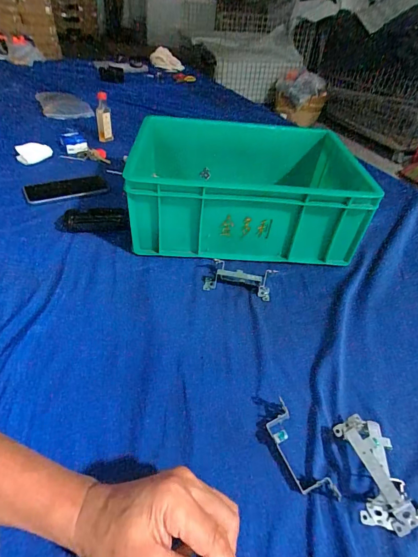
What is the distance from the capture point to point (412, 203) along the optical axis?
2.684 feet

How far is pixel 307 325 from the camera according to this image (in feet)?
1.645

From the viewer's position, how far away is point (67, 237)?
0.605 metres

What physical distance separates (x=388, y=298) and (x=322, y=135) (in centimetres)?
39.9

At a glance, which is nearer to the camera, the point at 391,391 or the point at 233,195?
the point at 391,391

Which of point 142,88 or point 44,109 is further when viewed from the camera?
point 142,88

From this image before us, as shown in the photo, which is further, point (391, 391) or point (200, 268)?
point (200, 268)

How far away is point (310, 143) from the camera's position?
2.550ft

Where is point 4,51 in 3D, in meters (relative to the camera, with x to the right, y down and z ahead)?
(-0.836, -0.930, 1.389)

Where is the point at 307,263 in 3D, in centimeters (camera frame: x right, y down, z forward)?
(17.8, -2.8, 61.5)

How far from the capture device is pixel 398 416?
40.2 cm

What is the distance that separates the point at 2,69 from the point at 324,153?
47.84 inches

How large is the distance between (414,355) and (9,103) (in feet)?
4.353

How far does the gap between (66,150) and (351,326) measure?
2.516 feet

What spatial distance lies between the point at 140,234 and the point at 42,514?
398 mm

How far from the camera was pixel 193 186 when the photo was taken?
50.1 centimetres

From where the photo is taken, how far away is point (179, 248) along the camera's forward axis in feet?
1.925

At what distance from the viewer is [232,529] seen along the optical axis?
0.251 m

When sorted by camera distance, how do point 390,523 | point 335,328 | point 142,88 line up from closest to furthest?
1. point 390,523
2. point 335,328
3. point 142,88

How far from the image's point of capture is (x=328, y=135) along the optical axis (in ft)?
2.391

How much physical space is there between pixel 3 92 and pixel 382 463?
143.9 centimetres

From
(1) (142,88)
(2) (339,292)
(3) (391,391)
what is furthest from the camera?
(1) (142,88)

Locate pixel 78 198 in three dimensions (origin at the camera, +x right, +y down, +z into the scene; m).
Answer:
(-0.269, -0.165, 0.701)
